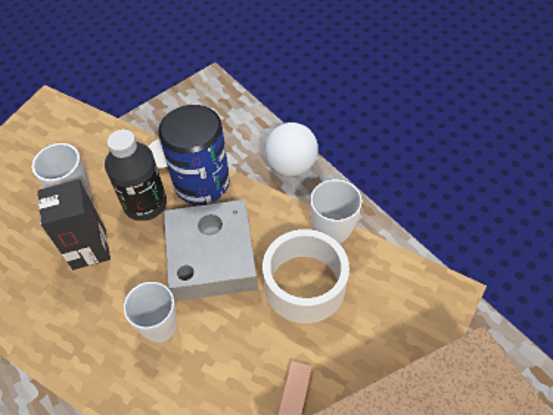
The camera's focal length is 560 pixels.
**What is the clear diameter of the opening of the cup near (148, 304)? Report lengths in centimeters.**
5

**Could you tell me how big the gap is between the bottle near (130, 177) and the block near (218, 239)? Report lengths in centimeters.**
2

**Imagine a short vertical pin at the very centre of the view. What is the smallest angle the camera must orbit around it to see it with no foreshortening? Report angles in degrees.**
56

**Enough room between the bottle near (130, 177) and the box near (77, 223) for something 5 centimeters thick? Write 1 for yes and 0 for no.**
0

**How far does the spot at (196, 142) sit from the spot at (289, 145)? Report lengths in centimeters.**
12

